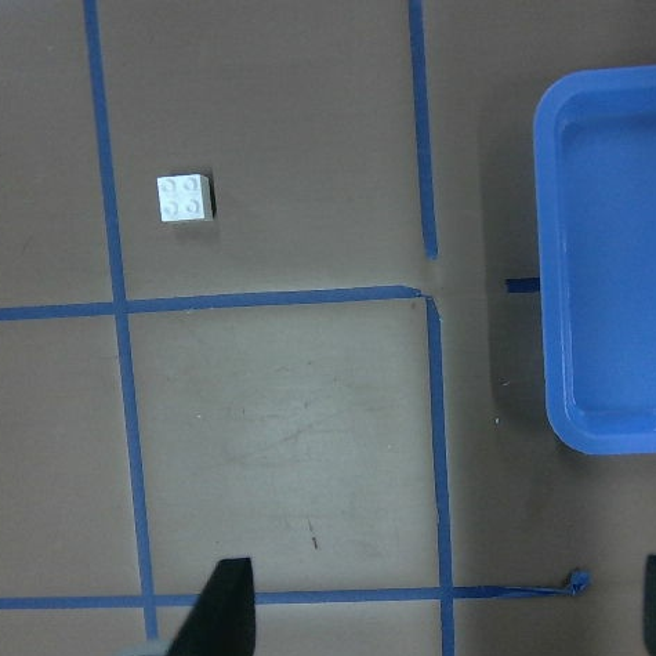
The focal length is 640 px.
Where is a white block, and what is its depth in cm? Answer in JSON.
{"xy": [185, 199], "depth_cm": 46.5}
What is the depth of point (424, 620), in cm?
51.2
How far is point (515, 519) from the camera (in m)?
0.500
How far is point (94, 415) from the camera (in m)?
0.506
